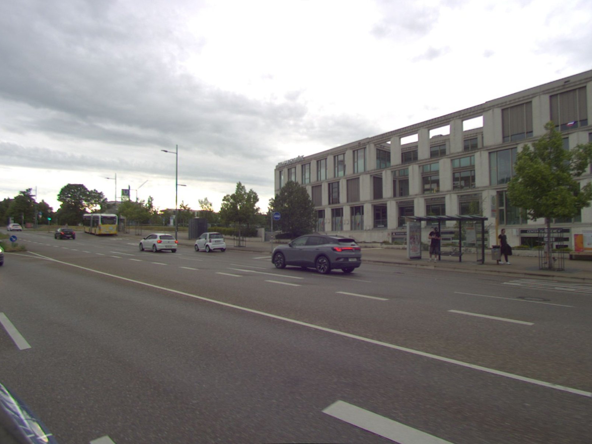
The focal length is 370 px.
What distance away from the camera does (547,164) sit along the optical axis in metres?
16.3

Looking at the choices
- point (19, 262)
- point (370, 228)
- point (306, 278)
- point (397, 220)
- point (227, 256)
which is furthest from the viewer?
point (370, 228)

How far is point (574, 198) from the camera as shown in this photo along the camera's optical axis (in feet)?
48.0

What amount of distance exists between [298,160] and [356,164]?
1428cm

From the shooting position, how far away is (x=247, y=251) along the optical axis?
2965 centimetres

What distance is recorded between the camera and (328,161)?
57.3 metres

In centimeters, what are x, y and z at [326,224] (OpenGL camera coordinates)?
(473, -40, -5736)

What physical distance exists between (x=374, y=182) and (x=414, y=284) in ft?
134

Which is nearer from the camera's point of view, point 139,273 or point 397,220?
point 139,273

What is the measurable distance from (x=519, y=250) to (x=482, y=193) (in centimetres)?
1569

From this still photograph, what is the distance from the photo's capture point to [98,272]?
13.3 metres

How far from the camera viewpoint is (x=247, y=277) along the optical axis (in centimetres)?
1240

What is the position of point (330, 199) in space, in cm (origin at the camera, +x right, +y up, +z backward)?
(545, 339, -5713)

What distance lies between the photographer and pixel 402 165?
45.3 metres

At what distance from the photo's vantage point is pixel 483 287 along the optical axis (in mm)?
11737

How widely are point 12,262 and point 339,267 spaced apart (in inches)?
589

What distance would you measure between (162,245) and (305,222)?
16817mm

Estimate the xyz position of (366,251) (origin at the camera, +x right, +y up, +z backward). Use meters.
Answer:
(2.76, -1.12, -14.37)

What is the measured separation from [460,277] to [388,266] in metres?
5.01

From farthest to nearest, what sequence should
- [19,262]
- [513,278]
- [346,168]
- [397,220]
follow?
[346,168] > [397,220] > [19,262] > [513,278]

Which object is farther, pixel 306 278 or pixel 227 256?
pixel 227 256

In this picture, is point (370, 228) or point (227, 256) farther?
point (370, 228)

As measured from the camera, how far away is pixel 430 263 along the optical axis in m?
19.2
